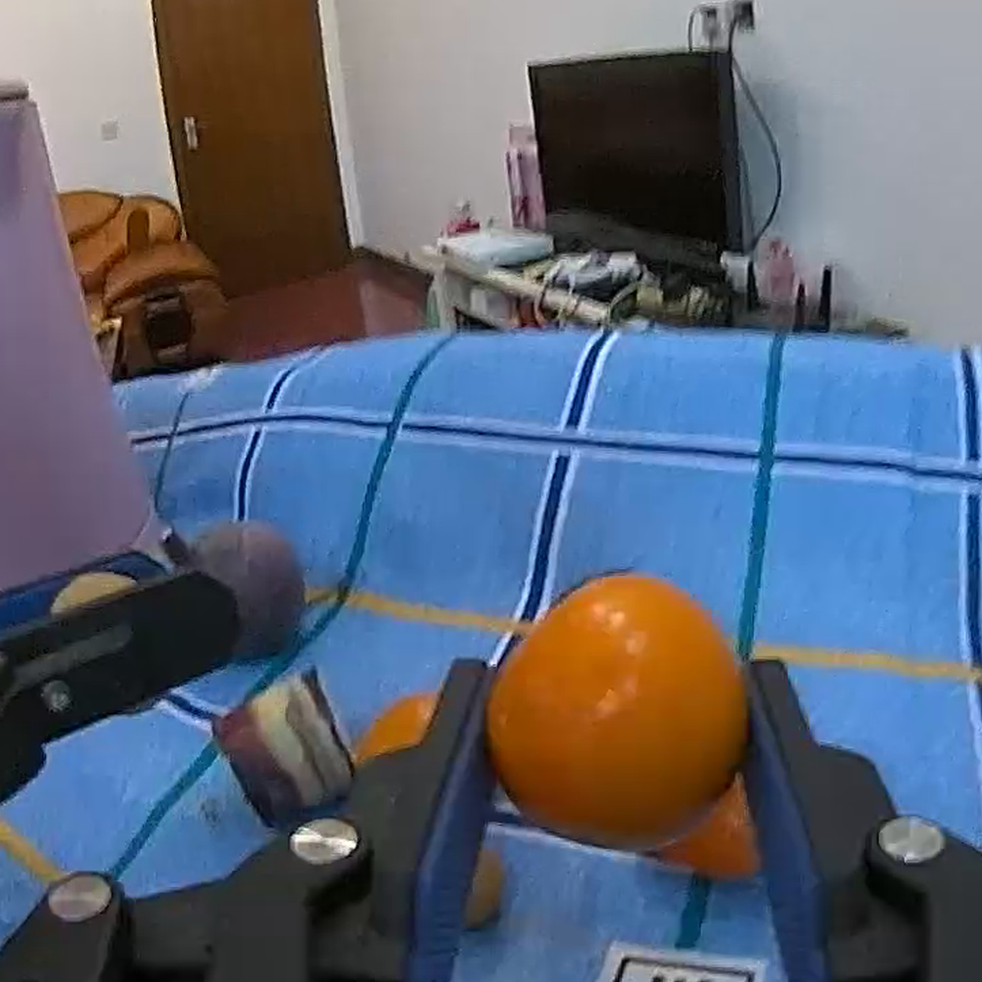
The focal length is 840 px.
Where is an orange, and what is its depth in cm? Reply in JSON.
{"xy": [617, 719], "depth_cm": 9.7}
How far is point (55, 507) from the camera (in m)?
0.293
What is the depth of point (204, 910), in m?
0.069
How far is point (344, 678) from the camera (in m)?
0.268
